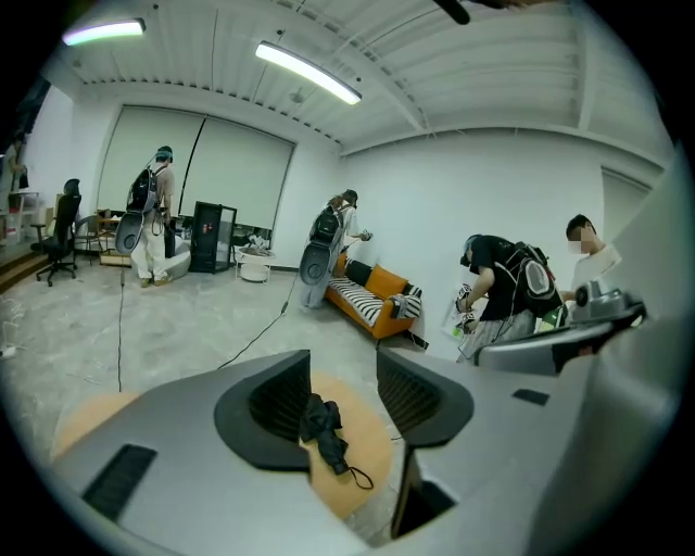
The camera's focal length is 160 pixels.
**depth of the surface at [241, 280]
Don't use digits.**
two hundred thirteen centimetres

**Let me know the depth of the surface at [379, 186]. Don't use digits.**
two hundred thirty-four centimetres

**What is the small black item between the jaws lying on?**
It is lying on a round, light wooden surface.

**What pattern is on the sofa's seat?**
The seat has black and white stripes.

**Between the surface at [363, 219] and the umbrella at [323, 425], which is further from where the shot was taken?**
the surface at [363, 219]

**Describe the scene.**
A bright white room with a grey floor is seen through a fisheye lens, with gripper jaws in the foreground around a small black item on a round wooden surface. Several people stand around the room, and three of them wear backpacks. There is an orange sofa by the wall, and large windows with the blinds down are at the back.

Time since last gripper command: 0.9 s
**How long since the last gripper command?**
It has been 0.9 s since the last gripper command.

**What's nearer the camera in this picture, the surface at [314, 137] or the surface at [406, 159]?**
the surface at [406, 159]

